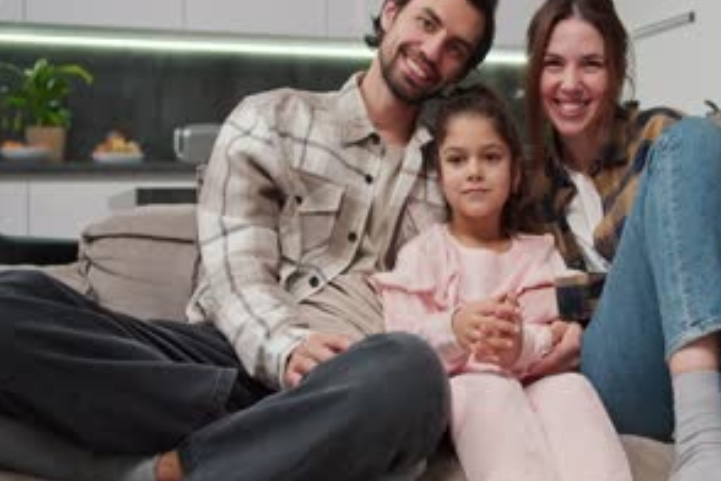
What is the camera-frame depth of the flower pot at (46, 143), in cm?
371.1
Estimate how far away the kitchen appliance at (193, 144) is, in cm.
326.2
